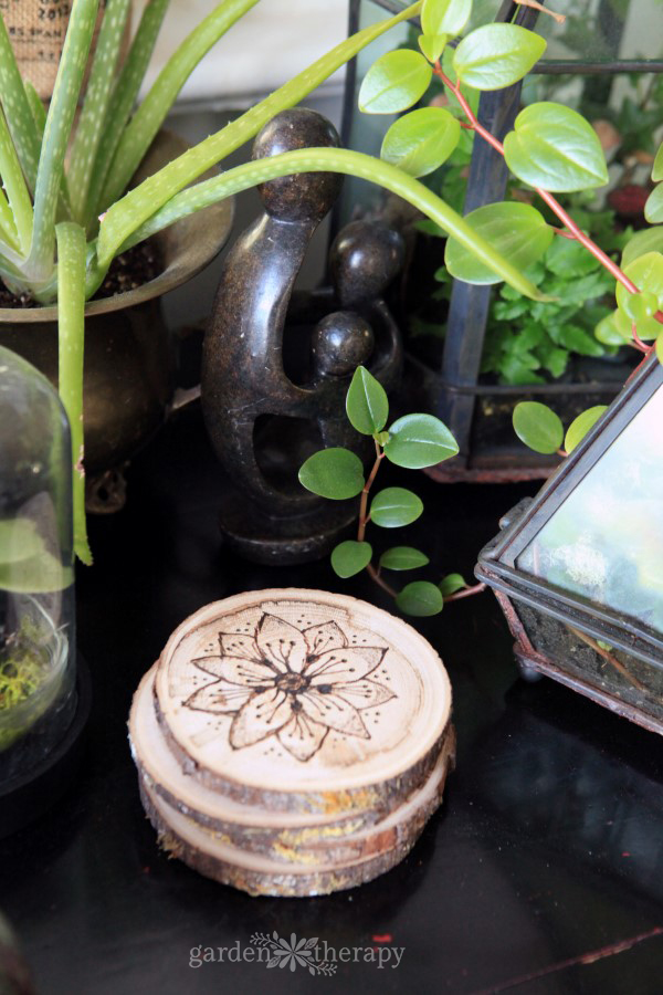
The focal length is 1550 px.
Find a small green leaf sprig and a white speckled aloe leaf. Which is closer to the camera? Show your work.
Small green leaf sprig: pixel (388, 501), depth: about 62.0 cm
White speckled aloe leaf: pixel (329, 165), depth: about 53.7 cm
Compare the depths: 53.7 < 62.0
Answer: white speckled aloe leaf
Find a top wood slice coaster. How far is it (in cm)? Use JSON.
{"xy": [293, 742], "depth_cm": 52.2}
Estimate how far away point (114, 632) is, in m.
0.628
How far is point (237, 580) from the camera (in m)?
0.662
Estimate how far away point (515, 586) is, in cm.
57.8
